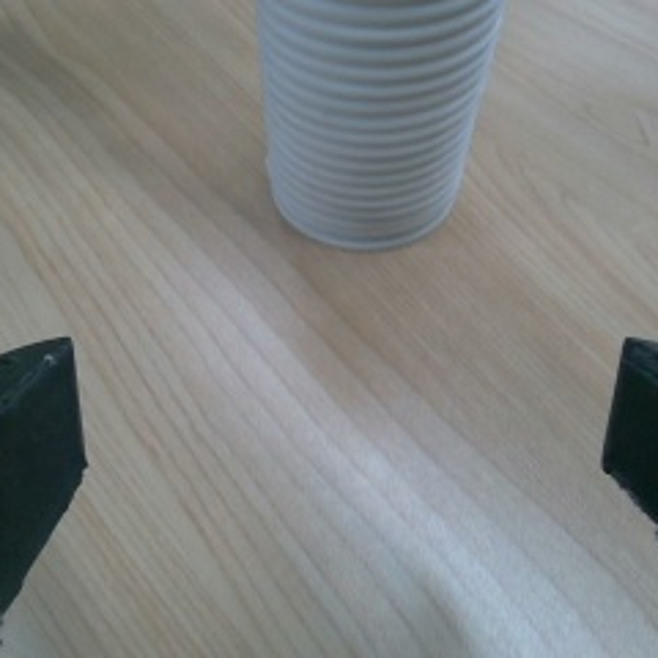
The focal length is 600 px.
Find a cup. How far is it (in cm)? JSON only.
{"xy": [374, 61], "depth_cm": 15.4}
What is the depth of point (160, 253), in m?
0.221
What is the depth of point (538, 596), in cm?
15.2
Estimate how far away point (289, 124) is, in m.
0.188
